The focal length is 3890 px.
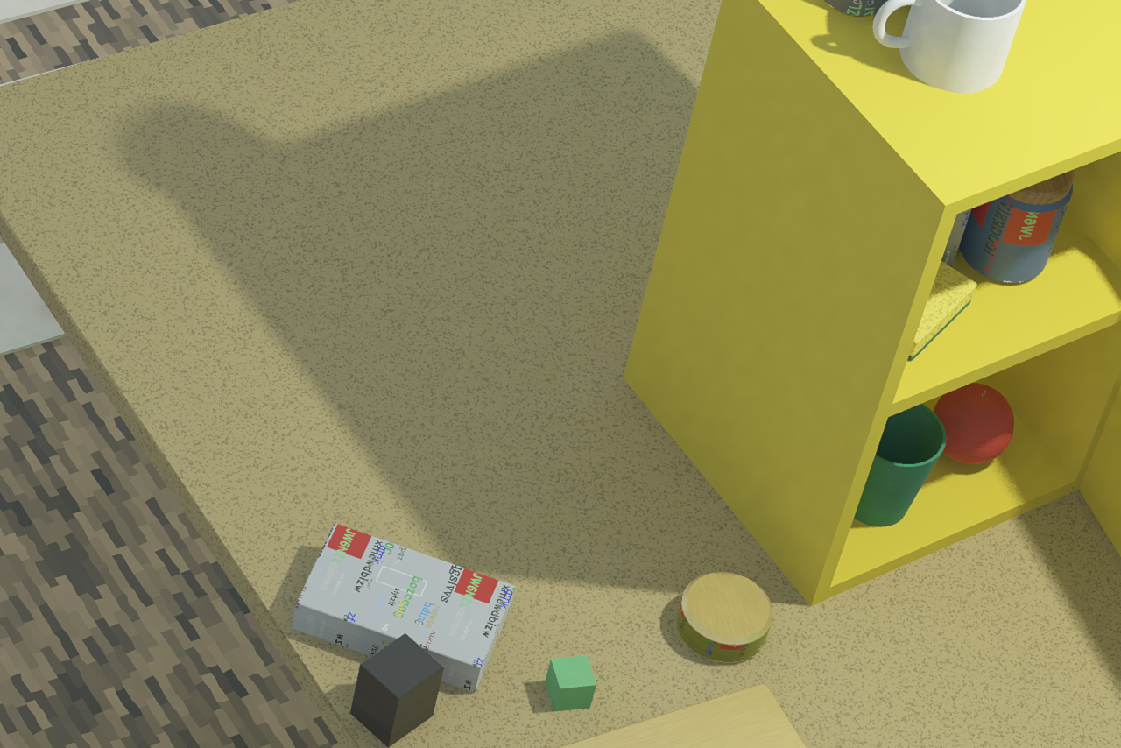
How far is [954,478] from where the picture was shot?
3728 millimetres

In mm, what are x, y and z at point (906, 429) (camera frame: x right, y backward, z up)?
(326, -3665, -52)

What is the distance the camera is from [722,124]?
347.5cm

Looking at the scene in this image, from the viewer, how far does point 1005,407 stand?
3.71 m

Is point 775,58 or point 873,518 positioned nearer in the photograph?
point 775,58

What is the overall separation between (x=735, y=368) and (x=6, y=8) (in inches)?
41.88

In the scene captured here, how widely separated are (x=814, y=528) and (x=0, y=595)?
1.20 m

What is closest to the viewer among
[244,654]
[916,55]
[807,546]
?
[916,55]

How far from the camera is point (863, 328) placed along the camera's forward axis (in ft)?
11.12

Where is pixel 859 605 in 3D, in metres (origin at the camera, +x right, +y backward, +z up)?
(0.279, -3.625, -0.216)

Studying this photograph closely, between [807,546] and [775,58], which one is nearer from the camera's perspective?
[775,58]

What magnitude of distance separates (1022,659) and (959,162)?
571 mm

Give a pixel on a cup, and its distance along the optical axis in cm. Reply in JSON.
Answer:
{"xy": [900, 465], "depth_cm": 358.7}

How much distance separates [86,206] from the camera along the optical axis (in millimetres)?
3807

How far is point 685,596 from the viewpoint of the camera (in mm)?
3553

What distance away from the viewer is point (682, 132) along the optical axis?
13.179ft

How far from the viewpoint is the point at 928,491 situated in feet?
12.18

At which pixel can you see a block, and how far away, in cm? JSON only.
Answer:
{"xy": [397, 689], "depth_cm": 337.8}

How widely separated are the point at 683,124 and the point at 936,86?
730 millimetres
